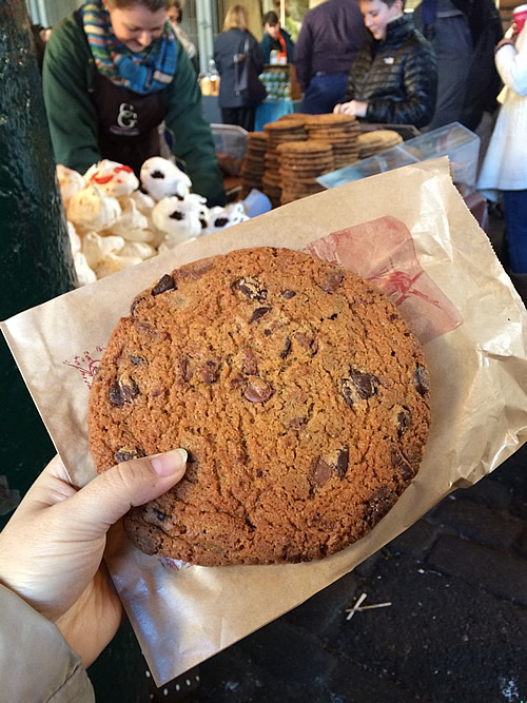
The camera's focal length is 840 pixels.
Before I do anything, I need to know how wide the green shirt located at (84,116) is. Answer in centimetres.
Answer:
Roughly 41.9 cm.
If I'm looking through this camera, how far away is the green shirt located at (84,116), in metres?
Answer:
Roughly 1.803 m.
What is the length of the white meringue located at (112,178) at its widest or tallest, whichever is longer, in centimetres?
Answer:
Roughly 10.1 cm.
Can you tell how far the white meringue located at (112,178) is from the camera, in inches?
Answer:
Roughly 61.8 in.
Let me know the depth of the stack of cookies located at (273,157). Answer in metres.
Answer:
Roughly 2.067 m.
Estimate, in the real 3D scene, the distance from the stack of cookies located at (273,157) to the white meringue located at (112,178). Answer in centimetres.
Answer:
Roughly 60.4 cm.
